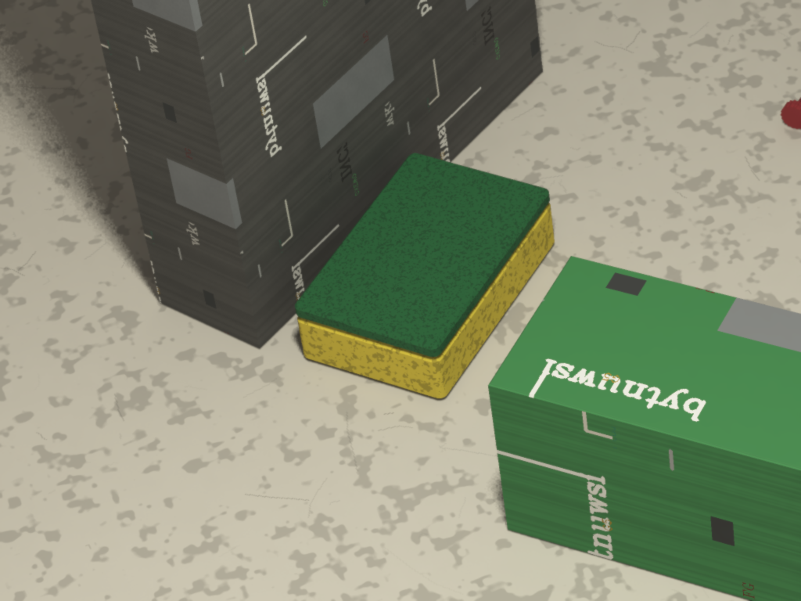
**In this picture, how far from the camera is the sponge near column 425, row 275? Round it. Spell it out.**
one hundred twenty-eight centimetres

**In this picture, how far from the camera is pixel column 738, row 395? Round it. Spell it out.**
one hundred fourteen centimetres

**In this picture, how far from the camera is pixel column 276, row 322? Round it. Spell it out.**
one hundred thirty centimetres

